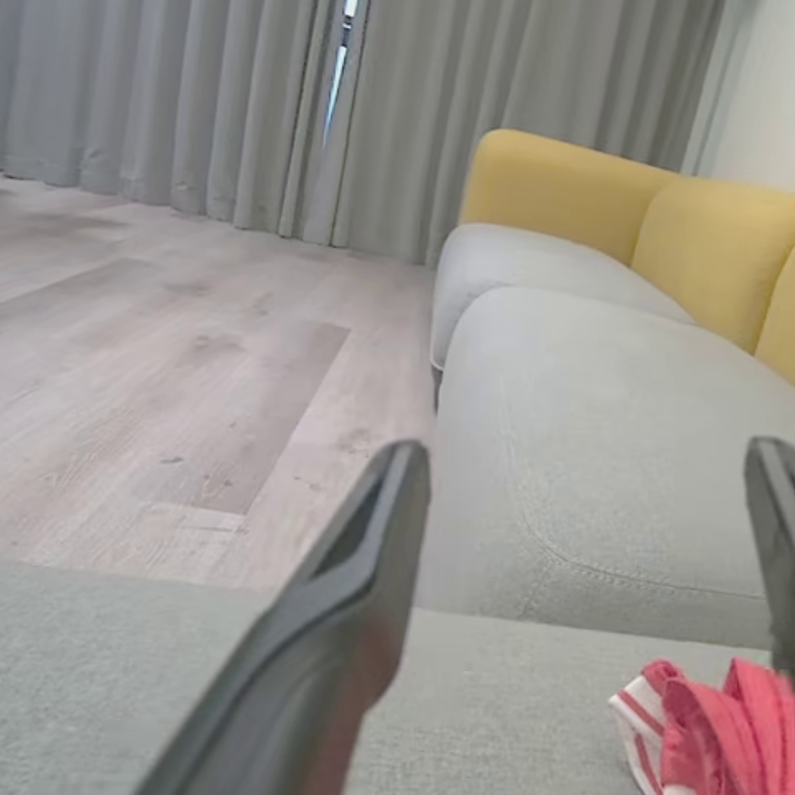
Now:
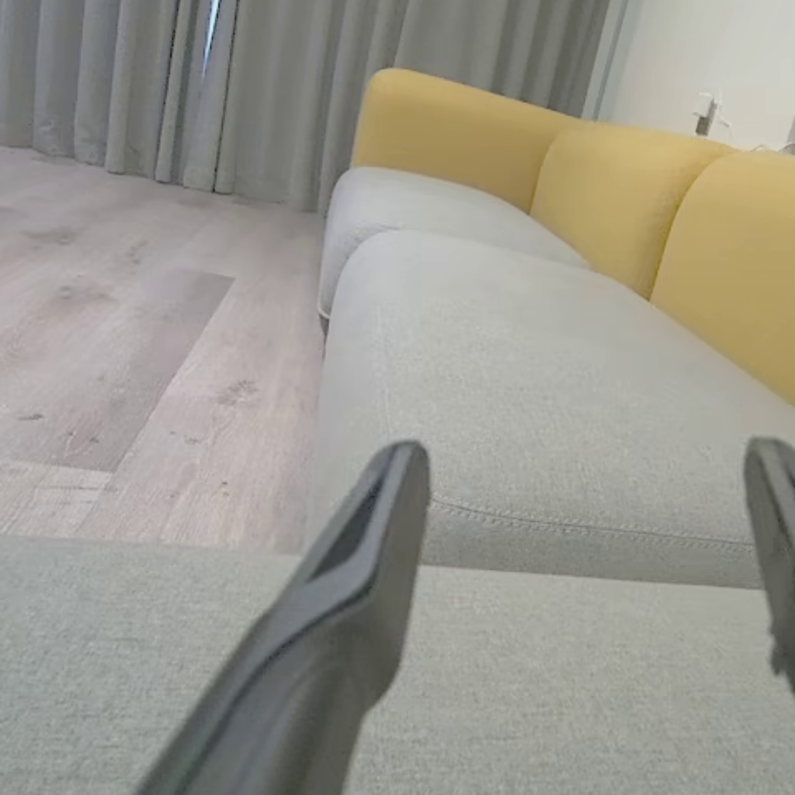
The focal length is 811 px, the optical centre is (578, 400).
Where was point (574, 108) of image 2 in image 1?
[674, 164]
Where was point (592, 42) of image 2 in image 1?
[693, 99]
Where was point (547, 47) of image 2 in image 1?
[649, 106]
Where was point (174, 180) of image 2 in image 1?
[296, 236]
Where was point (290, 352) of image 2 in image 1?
[402, 402]
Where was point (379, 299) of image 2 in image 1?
[497, 357]
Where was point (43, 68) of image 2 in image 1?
[182, 132]
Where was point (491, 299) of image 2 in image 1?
[605, 358]
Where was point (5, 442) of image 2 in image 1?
[148, 483]
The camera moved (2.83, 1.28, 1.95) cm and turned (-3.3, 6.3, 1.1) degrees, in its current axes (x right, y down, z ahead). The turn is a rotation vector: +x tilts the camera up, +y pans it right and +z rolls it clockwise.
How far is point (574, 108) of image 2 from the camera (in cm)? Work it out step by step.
In image 1: (674, 164)
Lens distortion: small
With the camera's turn undone = (674, 164) rotated by (3.3, -6.3, -1.1) degrees = (580, 113)
Disparity in x = 580 − 574 = 6 px, too small to triangulate
Depth ≈ 351.4 cm
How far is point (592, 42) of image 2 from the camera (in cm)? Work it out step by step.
In image 1: (693, 99)
Lens distortion: small
With the camera's turn undone = (693, 99) rotated by (3.3, -6.3, -1.1) degrees = (598, 46)
Disparity in x = 598 − 592 = 6 px, too small to triangulate
Depth ≈ 346.0 cm
